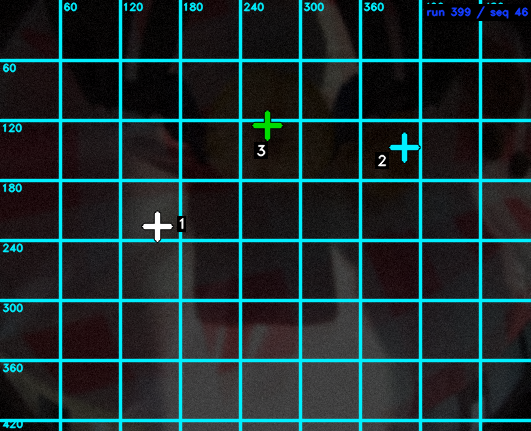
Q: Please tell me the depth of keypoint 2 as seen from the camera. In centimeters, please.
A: Around 9.0cm.
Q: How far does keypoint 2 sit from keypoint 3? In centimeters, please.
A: ~7.5cm
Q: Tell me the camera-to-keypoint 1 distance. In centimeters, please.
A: The camera is 9.5cm from keypoint 1.
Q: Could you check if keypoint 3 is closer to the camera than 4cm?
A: No.
